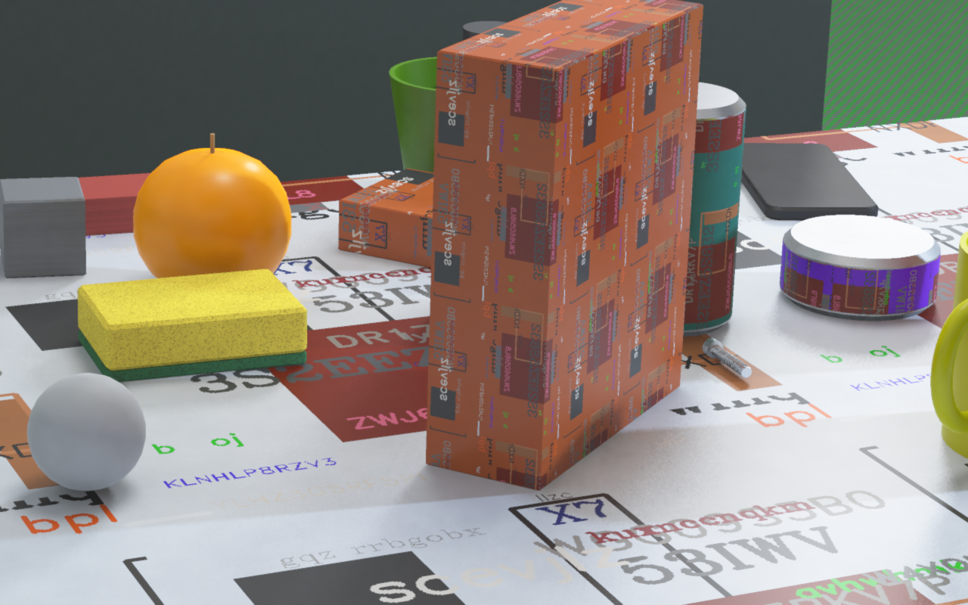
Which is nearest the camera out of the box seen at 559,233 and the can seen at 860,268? Of the box seen at 559,233 and the can seen at 860,268, the shallower in depth is the box.
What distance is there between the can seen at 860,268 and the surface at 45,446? From the can seen at 860,268 to the surface at 45,446 it is 1.5 ft.
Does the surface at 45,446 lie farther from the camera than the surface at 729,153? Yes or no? no
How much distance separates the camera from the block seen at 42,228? The depth of the block seen at 42,228 is 4.7 ft.
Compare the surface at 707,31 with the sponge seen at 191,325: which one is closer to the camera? In the comparison between the surface at 707,31 and the sponge seen at 191,325, the closer to the camera is the sponge seen at 191,325.
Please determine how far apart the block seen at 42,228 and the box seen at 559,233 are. Taking depth into account, the block seen at 42,228 and the box seen at 559,233 are 1.3 ft apart.
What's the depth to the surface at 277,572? The distance between the lens and the surface at 277,572 is 3.6 ft.
